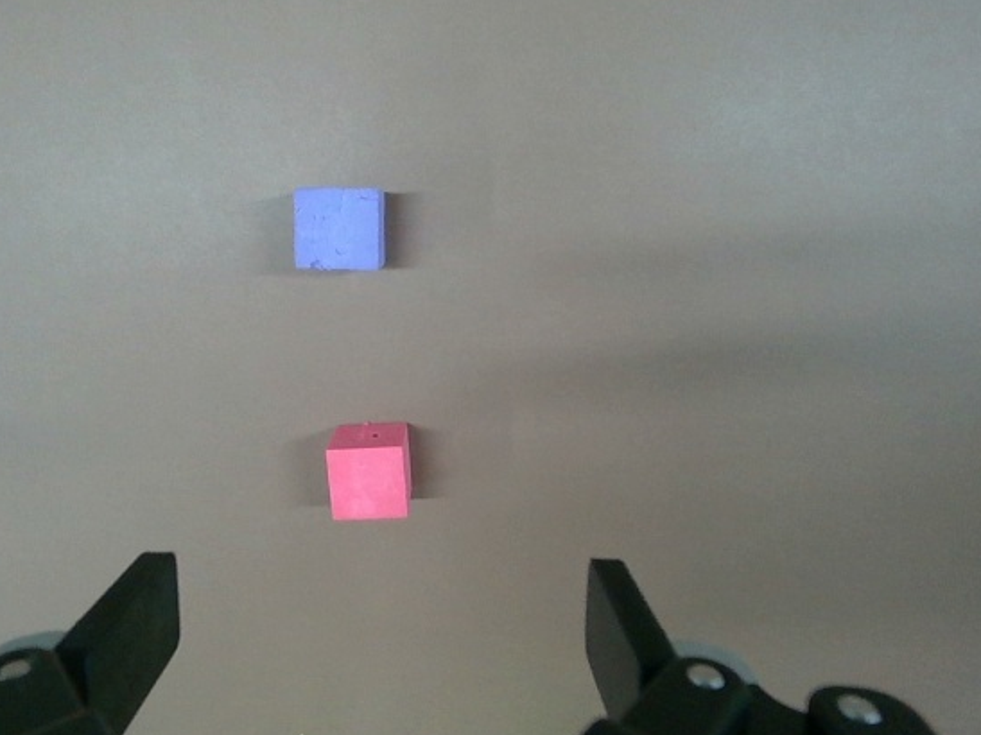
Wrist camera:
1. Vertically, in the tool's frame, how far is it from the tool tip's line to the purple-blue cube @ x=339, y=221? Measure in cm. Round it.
Up by 11cm.
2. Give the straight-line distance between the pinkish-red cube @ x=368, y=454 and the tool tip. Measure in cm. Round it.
Roughly 38cm.
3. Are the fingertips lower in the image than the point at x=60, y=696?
No.
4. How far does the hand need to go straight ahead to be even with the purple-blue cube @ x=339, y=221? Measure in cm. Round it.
Roughly 35cm.
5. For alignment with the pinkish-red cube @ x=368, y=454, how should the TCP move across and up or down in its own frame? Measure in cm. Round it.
Left by 4cm, down by 6cm.
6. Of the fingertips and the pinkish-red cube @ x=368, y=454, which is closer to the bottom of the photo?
The fingertips.
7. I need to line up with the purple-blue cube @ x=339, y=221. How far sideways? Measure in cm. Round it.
Left by 5cm.
